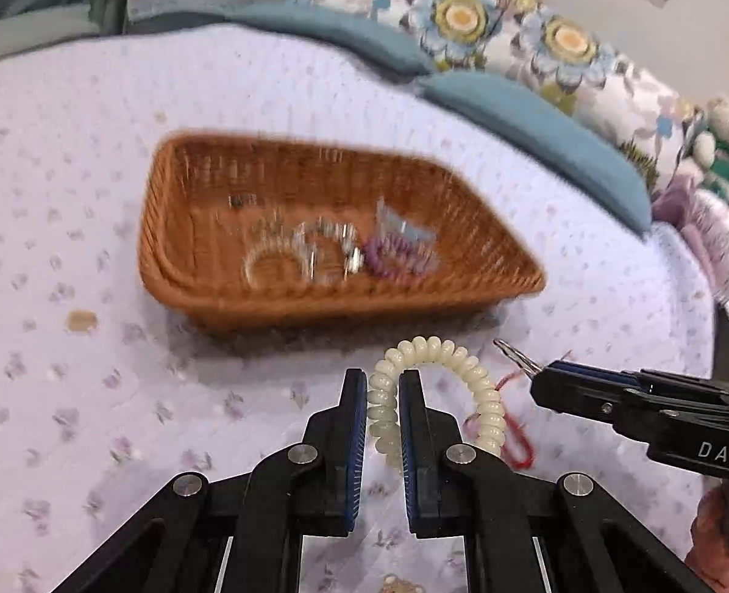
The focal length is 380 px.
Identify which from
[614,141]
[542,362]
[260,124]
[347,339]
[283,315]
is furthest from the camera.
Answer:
[614,141]

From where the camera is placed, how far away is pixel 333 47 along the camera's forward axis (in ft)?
2.677

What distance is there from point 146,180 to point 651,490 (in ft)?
1.710

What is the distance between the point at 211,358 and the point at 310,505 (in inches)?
6.13

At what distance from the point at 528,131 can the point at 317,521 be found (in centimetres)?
84.5

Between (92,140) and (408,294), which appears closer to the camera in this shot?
(408,294)

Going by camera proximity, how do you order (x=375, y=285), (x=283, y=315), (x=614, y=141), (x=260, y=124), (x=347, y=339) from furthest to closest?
(x=614, y=141), (x=260, y=124), (x=347, y=339), (x=375, y=285), (x=283, y=315)

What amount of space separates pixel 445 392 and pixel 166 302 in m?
0.182

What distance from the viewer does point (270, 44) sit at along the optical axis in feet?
2.540

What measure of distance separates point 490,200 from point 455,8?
2.520ft

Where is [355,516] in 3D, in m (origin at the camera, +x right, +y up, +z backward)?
(-0.003, -0.049, -0.073)

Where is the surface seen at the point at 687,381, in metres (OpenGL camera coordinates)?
(0.180, -0.051, -0.149)

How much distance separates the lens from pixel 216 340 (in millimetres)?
212

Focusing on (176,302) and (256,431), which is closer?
(176,302)

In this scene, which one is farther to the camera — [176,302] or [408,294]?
[408,294]

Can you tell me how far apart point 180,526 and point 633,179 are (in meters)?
0.960

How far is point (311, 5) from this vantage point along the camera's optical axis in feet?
2.838

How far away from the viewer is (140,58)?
0.542 m

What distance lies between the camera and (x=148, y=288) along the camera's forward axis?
0.156m

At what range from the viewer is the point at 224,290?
166 millimetres

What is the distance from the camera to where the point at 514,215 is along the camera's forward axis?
0.524 m

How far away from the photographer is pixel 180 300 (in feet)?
0.507

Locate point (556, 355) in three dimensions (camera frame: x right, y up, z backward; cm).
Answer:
(17.1, -5.4, -30.3)
